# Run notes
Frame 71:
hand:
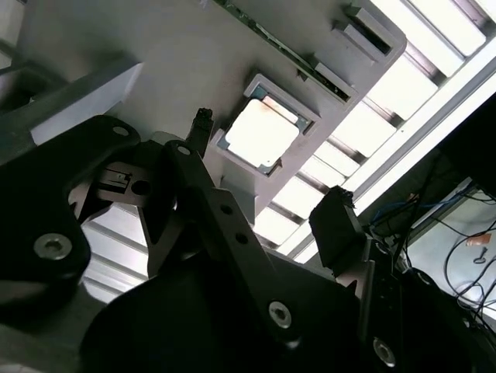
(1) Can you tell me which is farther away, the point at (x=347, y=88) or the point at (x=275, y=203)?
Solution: point at (x=275, y=203)
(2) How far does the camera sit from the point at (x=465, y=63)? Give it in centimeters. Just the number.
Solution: 21.5
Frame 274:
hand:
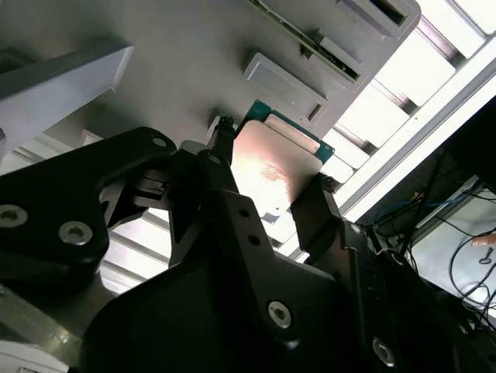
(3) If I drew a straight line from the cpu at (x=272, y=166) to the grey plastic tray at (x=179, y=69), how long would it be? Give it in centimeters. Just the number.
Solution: 10.5
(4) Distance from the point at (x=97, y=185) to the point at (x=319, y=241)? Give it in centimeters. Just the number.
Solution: 8.9
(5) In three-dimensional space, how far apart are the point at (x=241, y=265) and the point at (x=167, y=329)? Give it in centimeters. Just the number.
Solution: 2.0
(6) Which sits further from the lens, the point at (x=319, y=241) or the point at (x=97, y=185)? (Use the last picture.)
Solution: point at (x=319, y=241)
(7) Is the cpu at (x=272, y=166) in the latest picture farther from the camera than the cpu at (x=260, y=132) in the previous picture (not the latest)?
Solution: No
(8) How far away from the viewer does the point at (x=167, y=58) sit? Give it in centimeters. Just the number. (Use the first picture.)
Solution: 21.0
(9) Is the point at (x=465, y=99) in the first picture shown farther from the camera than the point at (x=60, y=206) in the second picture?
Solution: Yes
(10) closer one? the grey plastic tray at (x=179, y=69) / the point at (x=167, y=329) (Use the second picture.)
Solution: point at (x=167, y=329)
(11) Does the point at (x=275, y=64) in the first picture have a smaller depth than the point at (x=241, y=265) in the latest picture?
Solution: No
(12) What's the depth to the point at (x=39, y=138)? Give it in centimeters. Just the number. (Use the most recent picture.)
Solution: 23.8
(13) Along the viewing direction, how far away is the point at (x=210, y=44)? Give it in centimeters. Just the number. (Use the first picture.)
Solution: 20.4
